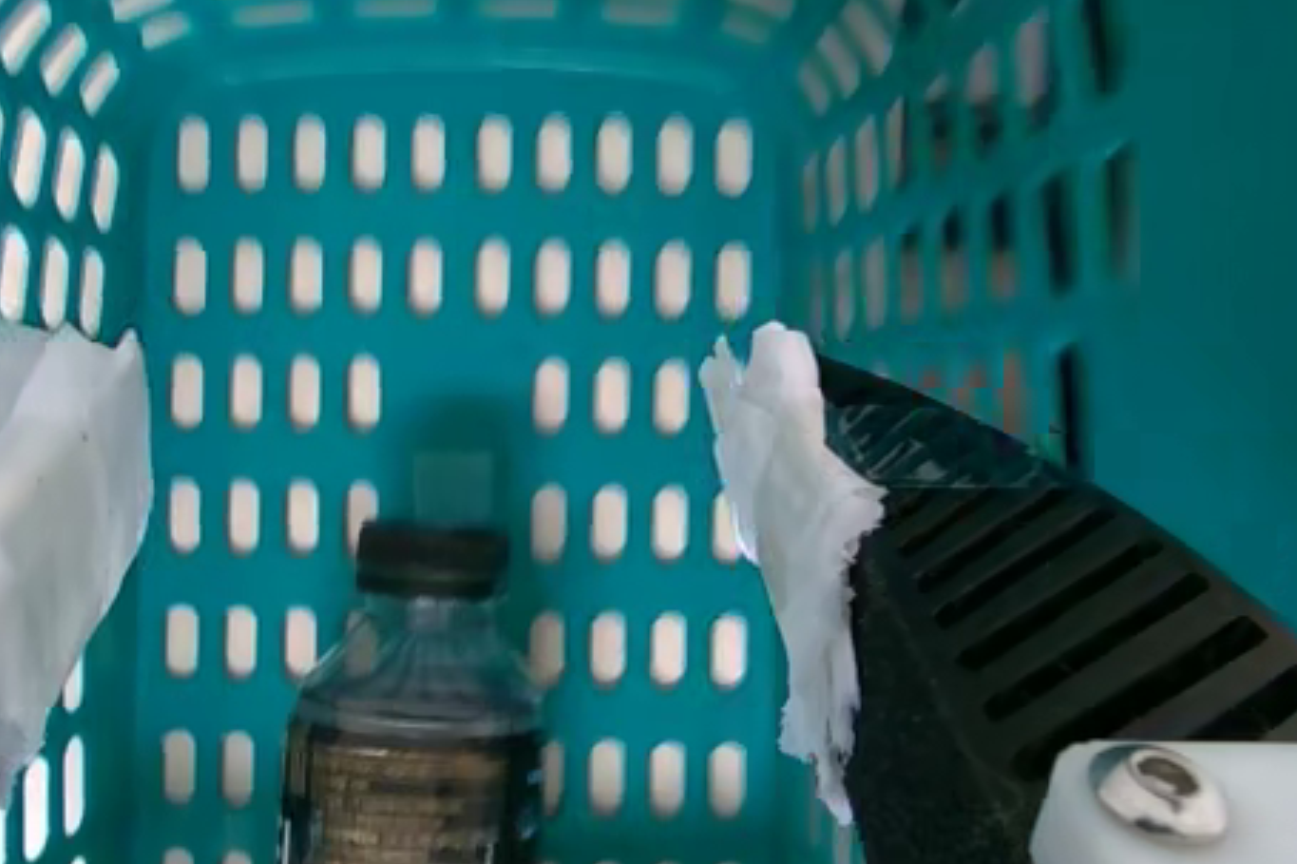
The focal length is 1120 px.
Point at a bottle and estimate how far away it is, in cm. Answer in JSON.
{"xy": [411, 845], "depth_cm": 25.9}
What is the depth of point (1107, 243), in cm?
17.9
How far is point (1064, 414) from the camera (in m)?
0.191
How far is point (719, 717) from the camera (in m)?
0.328
